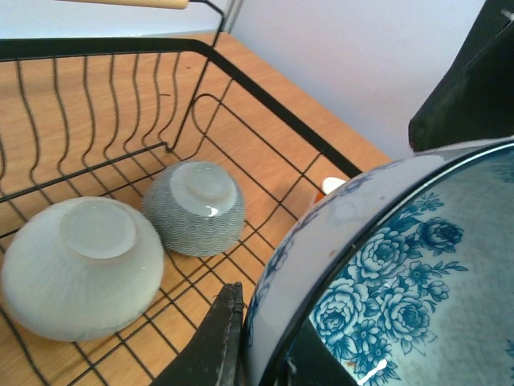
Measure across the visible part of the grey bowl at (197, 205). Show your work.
True span ≈ 10.5 cm
Edge pixels: (169, 167), (224, 251)
Apparent span = √((224 − 169)² + (251 − 167)²) = 100 px
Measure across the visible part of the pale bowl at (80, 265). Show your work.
True span ≈ 10.7 cm
Edge pixels: (83, 197), (83, 341)
Apparent span = 341 − 197 = 144 px
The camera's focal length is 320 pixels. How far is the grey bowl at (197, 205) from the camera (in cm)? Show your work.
Distance = focal length × true span / apparent span = 320 × 10.5 / 100 = 33.6 cm
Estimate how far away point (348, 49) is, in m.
0.73
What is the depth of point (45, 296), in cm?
20.9
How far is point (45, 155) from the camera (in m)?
0.35
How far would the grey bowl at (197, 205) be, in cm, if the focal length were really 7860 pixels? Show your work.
Distance = focal length × true span / apparent span = 7860 × 10.5 / 100 = 825.3 cm
